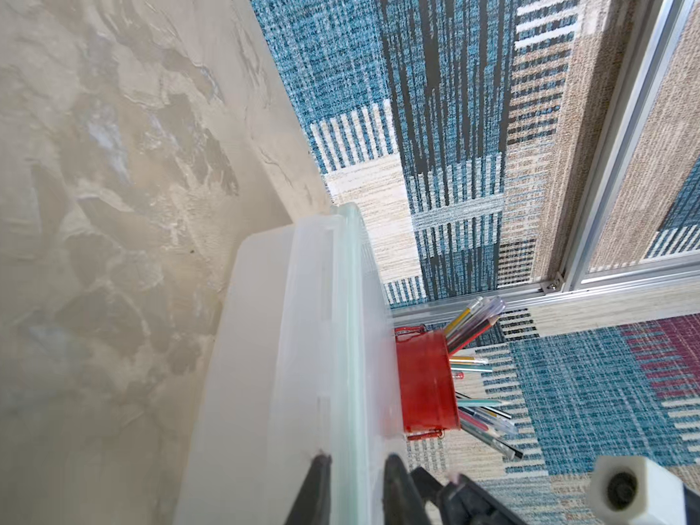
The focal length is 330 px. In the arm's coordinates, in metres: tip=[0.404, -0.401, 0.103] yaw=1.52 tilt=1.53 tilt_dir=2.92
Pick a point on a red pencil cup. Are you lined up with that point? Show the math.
Red pencil cup: pixel (424, 389)
Spot straight below the gripper: (126, 498)
Gap right in the image ≈ 0.161 m
Gap up in the image ≈ 0.136 m
Image right, in the arm's axes = (cos(yaw), sin(yaw)) = (cos(1.52), sin(1.52)) = (0.051, 0.999)
Image up, in the arm's axes = (-sin(yaw), cos(yaw)) = (-0.999, 0.051)
Move = gap right × image right + gap up × image up = 0.161 × (0.051, 0.999) + 0.136 × (-0.999, 0.051) = (-0.128, 0.168) m
New position = tip + move = (0.404, -0.401) + (-0.128, 0.168) = (0.276, -0.233) m
Distance to move = √((-0.128)² + 0.168²) = 0.211 m
Lined up (within 0.02 m)? 0.211 ≥ 0.02, so no
